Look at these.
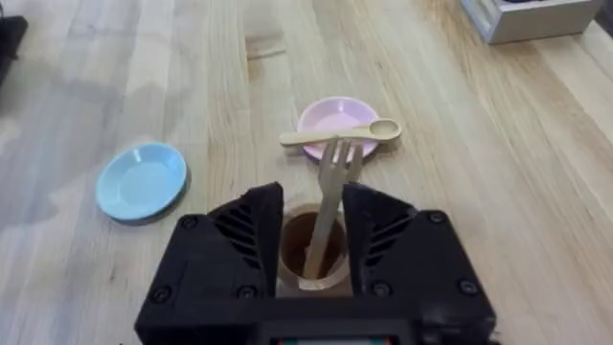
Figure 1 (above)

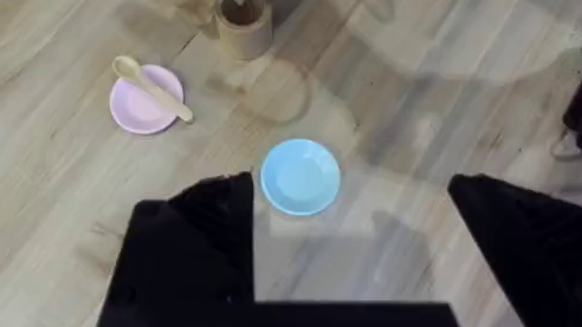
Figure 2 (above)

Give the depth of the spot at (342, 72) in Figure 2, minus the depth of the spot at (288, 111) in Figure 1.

117mm

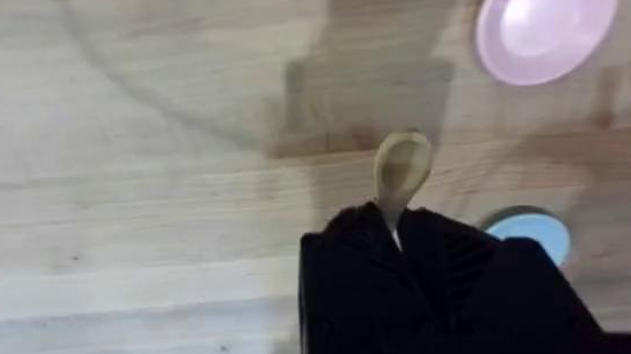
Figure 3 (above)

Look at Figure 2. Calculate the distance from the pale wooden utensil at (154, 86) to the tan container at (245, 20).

123mm

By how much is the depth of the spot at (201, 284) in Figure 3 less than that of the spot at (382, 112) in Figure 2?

106mm

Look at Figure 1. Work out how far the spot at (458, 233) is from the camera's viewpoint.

277mm

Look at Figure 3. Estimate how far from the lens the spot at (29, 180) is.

298mm

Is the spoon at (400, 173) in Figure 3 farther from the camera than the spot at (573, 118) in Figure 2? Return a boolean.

false

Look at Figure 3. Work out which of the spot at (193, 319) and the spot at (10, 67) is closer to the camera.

the spot at (10, 67)

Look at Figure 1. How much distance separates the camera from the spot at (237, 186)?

313mm

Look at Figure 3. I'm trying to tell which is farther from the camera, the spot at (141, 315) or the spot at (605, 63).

the spot at (141, 315)

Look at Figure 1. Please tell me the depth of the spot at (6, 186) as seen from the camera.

329mm

